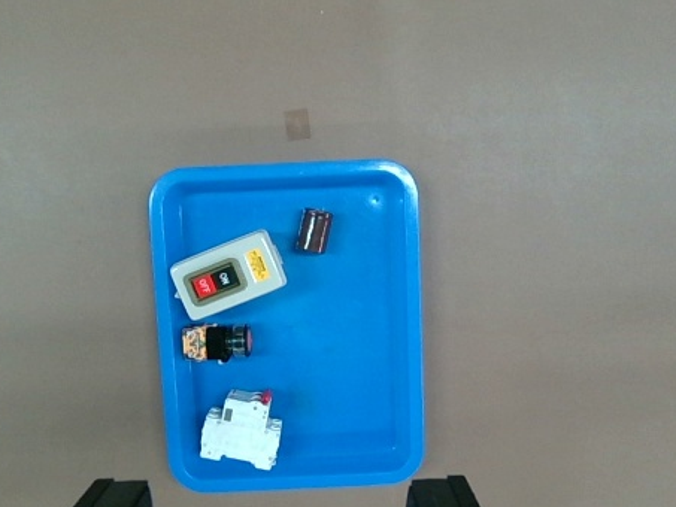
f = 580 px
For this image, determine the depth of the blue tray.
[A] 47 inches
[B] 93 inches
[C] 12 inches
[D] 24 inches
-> [D]
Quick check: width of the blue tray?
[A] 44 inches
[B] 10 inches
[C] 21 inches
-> [B]
